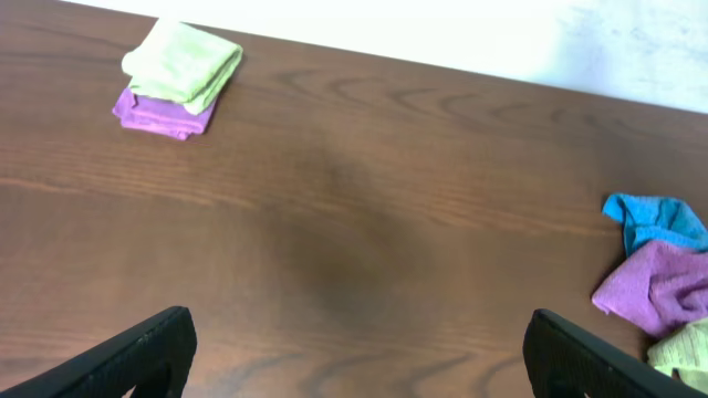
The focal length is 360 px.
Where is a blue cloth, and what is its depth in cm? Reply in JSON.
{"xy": [657, 217], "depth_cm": 61.1}
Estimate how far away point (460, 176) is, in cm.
59.3
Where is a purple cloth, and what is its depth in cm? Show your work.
Location: (653, 292)
Edge pixels: (643, 328), (667, 243)
Span in the image = √((667 − 643)² + (328 − 243)²) = 88 px
Physical span ≈ 13.6 cm
Distance = focal length × physical span ÷ span in the image = 360 × 13.6 ÷ 88 = 55.6 cm
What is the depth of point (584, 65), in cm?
74.2
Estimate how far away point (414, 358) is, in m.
0.44
